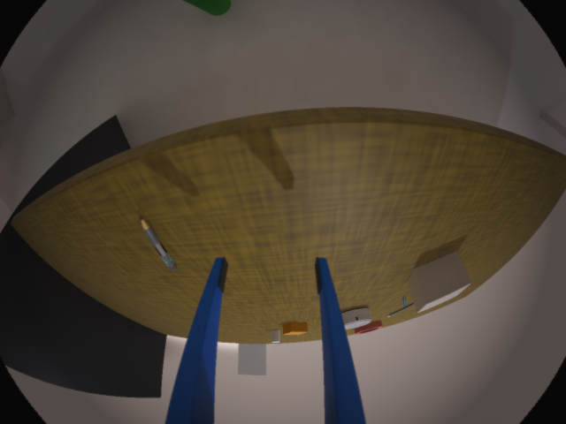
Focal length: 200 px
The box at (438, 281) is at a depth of 22.8 centimeters.
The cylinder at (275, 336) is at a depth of 49.1 centimeters.
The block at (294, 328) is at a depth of 42.3 centimeters.
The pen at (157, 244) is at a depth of 17.2 centimeters.
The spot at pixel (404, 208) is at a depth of 16.1 centimeters.
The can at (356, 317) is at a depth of 36.5 centimeters.
